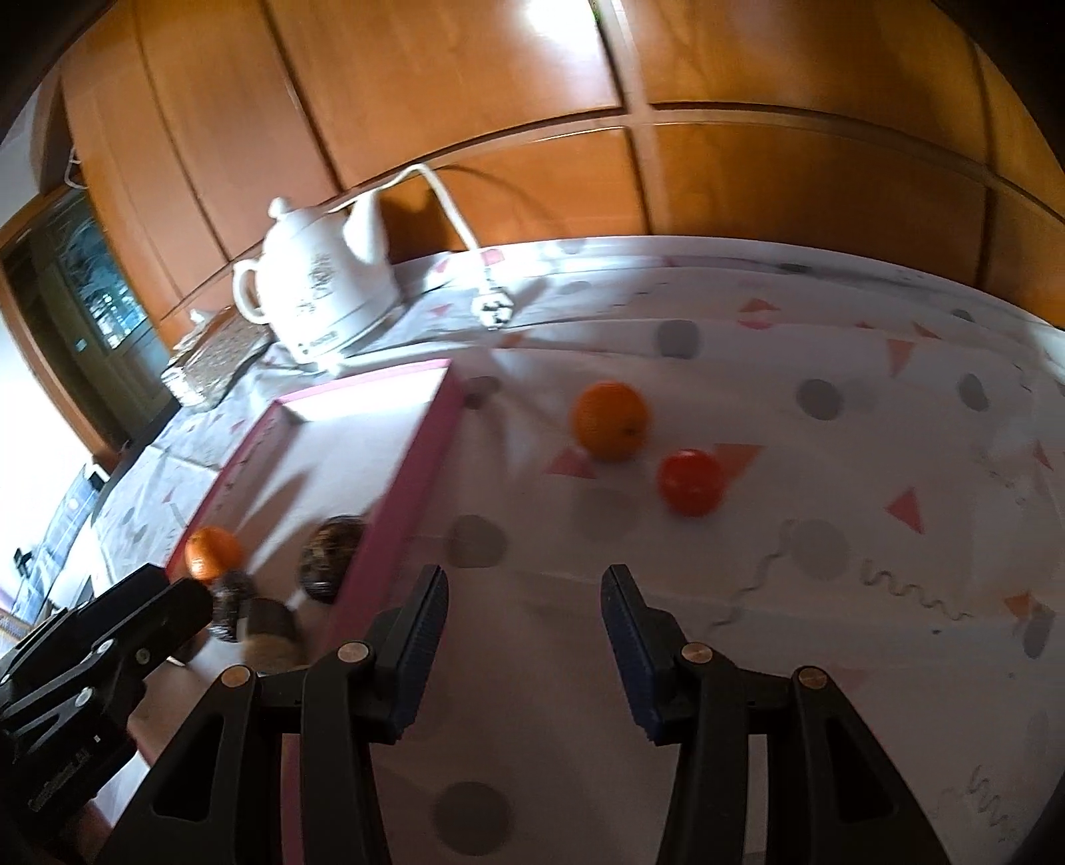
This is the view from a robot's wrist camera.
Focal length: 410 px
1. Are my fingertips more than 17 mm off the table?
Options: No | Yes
Yes
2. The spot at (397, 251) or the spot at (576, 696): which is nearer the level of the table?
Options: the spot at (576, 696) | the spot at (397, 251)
the spot at (576, 696)
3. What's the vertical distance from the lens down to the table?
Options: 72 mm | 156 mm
156 mm
